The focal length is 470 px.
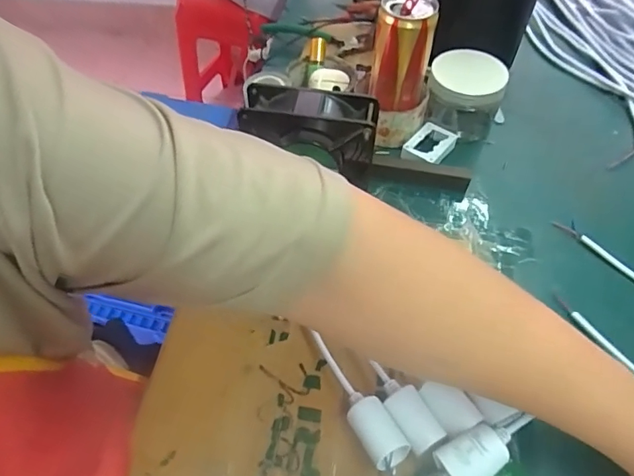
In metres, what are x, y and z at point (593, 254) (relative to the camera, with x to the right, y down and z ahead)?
(0.260, 0.016, 0.444)

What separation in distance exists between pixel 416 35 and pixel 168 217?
324 millimetres

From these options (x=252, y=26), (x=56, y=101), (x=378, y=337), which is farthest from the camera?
(x=252, y=26)

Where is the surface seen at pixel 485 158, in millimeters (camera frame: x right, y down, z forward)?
(200, -94, 560)

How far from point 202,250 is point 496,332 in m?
0.177

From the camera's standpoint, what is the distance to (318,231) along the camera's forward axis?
0.834 feet

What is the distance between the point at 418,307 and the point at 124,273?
0.532 ft

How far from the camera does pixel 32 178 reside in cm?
19.4

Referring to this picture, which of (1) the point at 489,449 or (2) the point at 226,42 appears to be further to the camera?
(2) the point at 226,42

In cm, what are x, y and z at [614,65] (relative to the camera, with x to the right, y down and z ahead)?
(38.6, -22.4, 61.3)

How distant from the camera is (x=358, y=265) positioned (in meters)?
0.266

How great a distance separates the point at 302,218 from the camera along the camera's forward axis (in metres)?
0.251

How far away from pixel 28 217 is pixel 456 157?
0.466 metres

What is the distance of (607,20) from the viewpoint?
0.637m

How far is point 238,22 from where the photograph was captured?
1.239 metres

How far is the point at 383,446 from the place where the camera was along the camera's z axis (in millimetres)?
324

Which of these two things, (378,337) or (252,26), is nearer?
(378,337)

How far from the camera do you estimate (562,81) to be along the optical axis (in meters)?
0.630

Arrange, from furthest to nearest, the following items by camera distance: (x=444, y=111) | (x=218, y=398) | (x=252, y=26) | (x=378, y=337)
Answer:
(x=252, y=26), (x=444, y=111), (x=218, y=398), (x=378, y=337)

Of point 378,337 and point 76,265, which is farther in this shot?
point 378,337

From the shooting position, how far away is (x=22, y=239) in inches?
8.13

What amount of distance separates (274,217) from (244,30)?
44.92 inches
